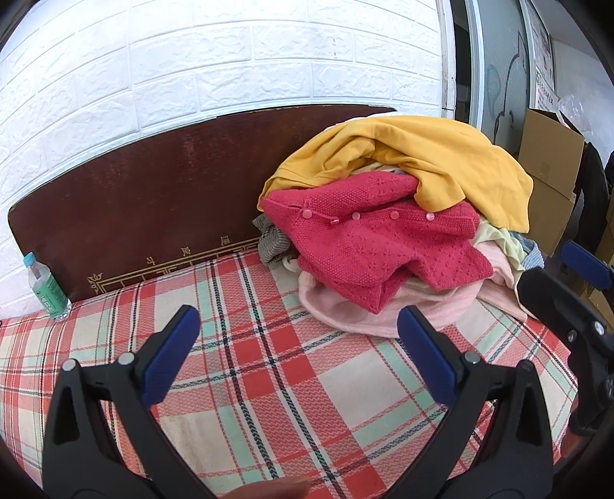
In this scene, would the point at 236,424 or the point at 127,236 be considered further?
the point at 127,236

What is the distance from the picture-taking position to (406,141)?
25.0cm

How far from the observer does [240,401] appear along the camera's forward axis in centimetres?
22.3

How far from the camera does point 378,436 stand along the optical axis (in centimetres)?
17.5

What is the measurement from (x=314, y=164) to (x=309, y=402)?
0.298m

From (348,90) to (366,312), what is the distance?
400 millimetres

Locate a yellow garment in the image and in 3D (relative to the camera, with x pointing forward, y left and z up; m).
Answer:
(441, 161), at (0.248, -0.184, 0.104)

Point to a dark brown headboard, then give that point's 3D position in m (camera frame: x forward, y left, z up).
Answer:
[154, 200], at (0.343, 0.247, 0.073)

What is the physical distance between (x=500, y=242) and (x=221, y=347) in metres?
0.403

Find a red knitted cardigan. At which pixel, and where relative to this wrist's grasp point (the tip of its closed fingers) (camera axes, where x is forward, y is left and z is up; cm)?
[376, 246], offset (12.1, -8.7, 3.1)

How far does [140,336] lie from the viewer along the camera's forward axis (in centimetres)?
28.8

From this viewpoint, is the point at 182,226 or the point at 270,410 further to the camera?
the point at 182,226

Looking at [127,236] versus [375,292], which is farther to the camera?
[127,236]

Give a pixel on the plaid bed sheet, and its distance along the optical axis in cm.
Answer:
[269, 384], 24.2 cm

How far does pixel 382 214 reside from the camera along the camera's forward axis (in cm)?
28.7

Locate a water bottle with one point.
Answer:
[46, 286]

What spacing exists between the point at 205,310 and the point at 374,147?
1.105 feet

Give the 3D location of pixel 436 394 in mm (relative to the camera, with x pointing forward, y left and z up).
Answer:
(64, -52, -58)

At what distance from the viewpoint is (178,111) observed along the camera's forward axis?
303 millimetres

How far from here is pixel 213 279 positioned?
1.254ft

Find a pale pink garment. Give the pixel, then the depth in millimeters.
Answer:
(353, 311), 277 millimeters

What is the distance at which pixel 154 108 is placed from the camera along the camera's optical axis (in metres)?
0.282

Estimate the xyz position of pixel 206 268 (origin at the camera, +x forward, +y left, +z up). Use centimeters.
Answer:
(40.6, 16.9, -4.8)
